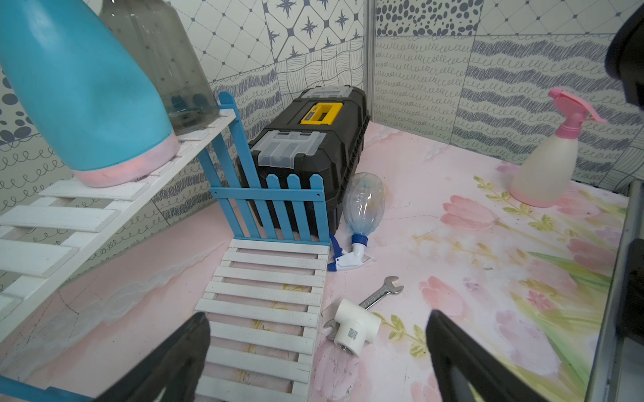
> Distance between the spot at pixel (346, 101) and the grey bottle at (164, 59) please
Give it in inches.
16.3 in
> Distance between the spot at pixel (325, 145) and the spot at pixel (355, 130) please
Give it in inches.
7.8 in
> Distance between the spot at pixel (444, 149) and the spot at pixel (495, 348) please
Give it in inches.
20.5 in
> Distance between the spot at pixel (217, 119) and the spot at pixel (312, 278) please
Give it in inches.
11.0 in
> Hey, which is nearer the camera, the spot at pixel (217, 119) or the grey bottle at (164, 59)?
the grey bottle at (164, 59)
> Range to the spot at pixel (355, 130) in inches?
22.3 in
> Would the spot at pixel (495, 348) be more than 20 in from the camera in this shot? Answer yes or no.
no
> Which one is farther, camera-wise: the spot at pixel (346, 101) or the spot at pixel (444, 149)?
the spot at pixel (444, 149)
